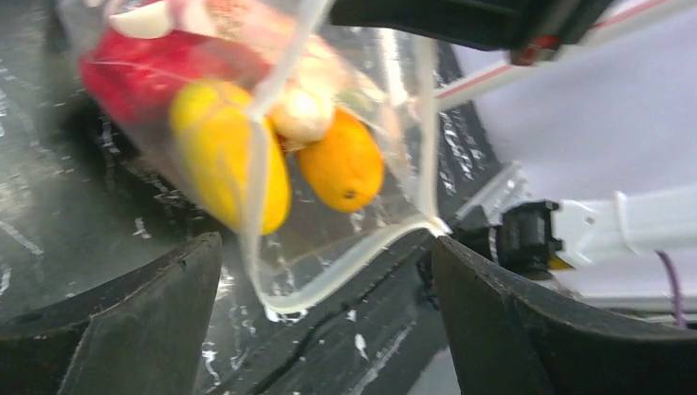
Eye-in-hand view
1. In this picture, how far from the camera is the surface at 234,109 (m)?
About 0.206 metres.
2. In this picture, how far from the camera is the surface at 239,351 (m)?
About 0.327 metres.
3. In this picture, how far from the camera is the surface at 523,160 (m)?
About 0.776 metres.
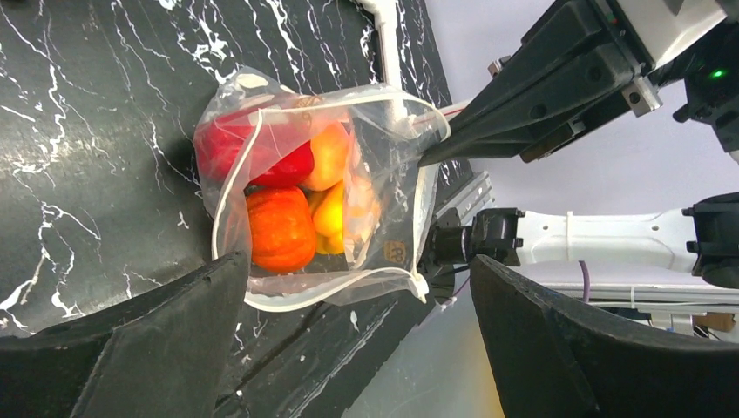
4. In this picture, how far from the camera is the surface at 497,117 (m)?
About 0.226 metres.
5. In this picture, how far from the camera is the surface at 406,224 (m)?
About 0.280 metres.
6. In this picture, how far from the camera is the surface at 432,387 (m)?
About 0.595 metres.
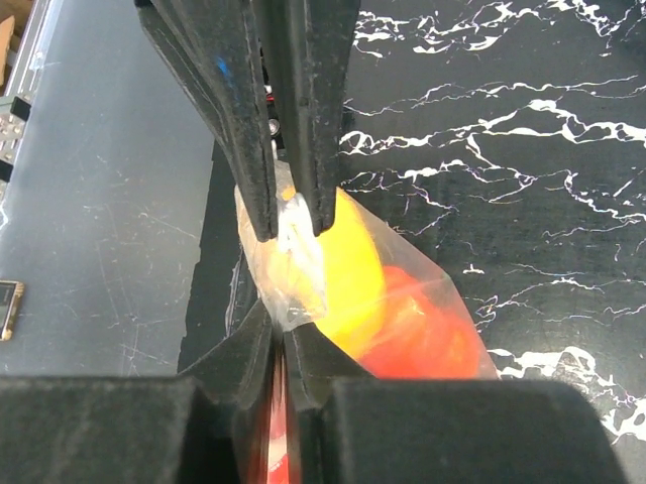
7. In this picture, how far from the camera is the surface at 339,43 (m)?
About 0.092 metres.
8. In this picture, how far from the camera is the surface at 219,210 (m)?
About 0.484 metres.
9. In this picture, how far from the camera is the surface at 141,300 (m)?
About 0.483 metres.
